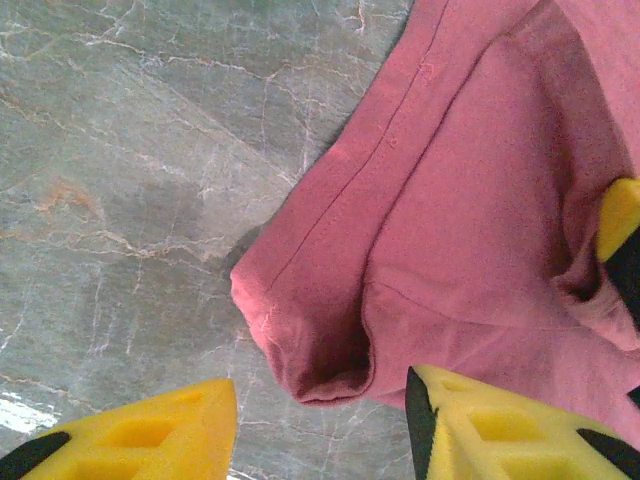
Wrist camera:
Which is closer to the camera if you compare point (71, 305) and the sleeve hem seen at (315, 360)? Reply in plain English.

Depth-wise, of point (71, 305) and the sleeve hem seen at (315, 360), the nearer is point (71, 305).

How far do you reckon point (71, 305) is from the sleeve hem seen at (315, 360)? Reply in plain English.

Straight-line distance, point (71, 305) to the sleeve hem seen at (315, 360): 9.4 cm.

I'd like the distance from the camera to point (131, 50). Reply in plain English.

Point (131, 50) lies at roughly 13.8 cm from the camera.

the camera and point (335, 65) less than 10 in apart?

Yes.

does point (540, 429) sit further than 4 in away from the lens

No.

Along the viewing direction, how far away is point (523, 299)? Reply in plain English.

Relative to the camera, point (523, 299) sits at a depth of 20.7 cm.

